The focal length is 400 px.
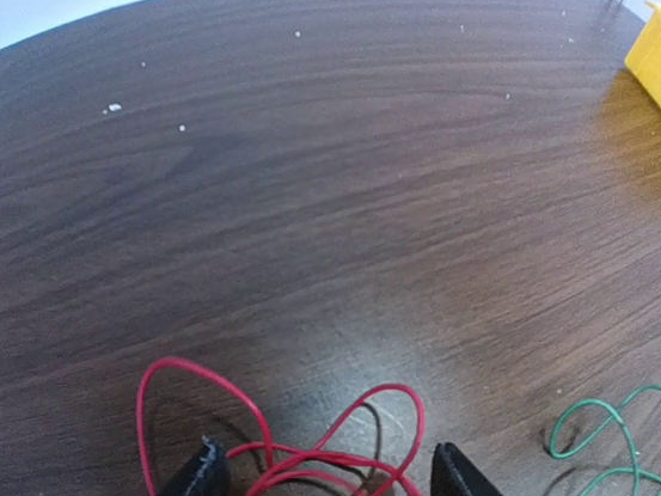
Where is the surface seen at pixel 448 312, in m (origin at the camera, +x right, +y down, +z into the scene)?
(0.048, 0.026, 0.156)

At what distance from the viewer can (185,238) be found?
16.5cm

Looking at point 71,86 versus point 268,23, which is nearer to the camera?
point 71,86

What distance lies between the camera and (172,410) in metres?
0.127

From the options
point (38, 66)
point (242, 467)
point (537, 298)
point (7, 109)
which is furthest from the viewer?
point (38, 66)

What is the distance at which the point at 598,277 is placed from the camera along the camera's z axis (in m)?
0.171

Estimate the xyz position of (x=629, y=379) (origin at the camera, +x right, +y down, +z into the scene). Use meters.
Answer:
(0.138, 0.059, 0.143)

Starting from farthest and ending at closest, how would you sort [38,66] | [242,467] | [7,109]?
[38,66], [7,109], [242,467]

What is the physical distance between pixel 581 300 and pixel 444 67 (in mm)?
180

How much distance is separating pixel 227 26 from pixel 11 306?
24.0 cm

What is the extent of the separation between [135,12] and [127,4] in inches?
1.19

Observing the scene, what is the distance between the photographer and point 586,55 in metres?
0.308

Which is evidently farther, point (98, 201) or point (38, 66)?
point (38, 66)

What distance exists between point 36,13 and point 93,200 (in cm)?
28.9

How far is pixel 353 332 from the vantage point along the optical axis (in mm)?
149

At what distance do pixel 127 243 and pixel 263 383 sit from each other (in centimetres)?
8.7

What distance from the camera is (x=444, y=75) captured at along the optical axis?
0.813ft

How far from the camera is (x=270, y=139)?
201 mm

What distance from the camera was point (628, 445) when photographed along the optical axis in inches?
4.97

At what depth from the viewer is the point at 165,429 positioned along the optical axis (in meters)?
0.123

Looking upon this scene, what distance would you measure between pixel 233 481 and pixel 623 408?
0.164m

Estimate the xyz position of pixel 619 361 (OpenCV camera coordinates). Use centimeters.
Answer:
(13.3, 5.1, 14.7)

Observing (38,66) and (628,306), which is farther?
(38,66)
